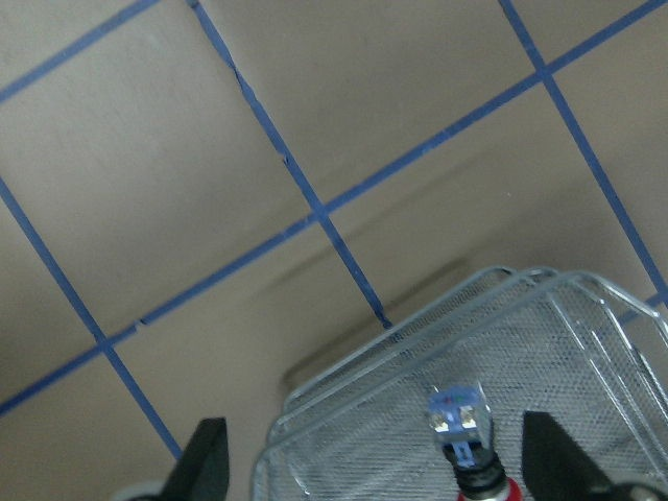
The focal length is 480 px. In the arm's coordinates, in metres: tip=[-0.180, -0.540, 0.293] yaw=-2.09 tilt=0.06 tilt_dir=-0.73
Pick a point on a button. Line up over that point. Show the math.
Button: at (466, 445)
Going straight down, the gripper lands at: (346, 301)
Gap right in the image ~ 0.078 m
Gap up in the image ~ -0.083 m
Image right, in the arm's axes = (cos(yaw), sin(yaw)) = (cos(-2.09), sin(-2.09)) = (-0.496, -0.868)
Image up, in the arm's axes = (-sin(yaw), cos(yaw)) = (0.868, -0.496)
Move = gap right * image right + gap up * image up = 0.078 * (-0.496, -0.868) + (-0.083) * (0.868, -0.496) = (-0.111, -0.027) m
Goal = tip + move = (-0.180, -0.540) + (-0.111, -0.027) = (-0.291, -0.567) m
Length of the move = sqrt((-0.111)**2 + (-0.027)**2) = 0.114 m
Lined up already (within 0.02 m)? 0.114 >= 0.02, so no
